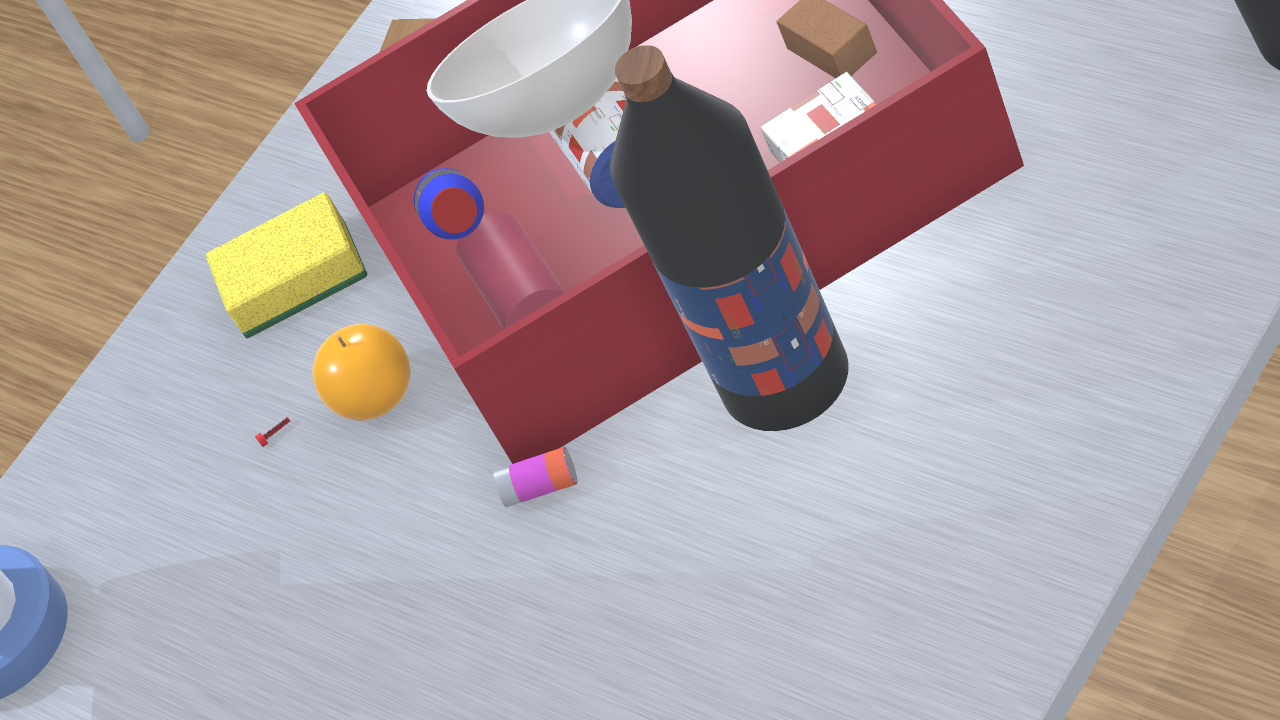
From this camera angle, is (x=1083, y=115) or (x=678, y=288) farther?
(x=1083, y=115)

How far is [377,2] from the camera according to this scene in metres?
2.239

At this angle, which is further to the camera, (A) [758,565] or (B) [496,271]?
(B) [496,271]

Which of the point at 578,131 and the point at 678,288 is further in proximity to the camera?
the point at 578,131

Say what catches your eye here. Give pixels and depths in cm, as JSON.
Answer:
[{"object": "bottle", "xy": [724, 248], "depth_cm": 172.0}, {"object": "cylinder", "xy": [507, 268], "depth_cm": 195.2}]

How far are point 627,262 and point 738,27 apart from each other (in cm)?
33.1

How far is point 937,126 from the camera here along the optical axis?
187.0cm

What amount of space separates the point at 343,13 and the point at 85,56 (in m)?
0.347

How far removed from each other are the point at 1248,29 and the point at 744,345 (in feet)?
1.431

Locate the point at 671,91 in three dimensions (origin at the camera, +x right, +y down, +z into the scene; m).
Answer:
(0.018, -0.156, 1.661)

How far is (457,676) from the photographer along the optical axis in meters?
1.826

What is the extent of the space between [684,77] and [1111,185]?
0.346 metres

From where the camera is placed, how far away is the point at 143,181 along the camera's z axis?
3.636 m

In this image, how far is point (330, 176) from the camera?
2.138m

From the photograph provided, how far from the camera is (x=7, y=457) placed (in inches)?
134.59

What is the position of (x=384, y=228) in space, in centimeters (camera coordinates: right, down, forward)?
(-18.6, -9.6, 208.3)

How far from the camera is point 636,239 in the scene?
199.9 centimetres

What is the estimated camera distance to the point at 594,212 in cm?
202.7
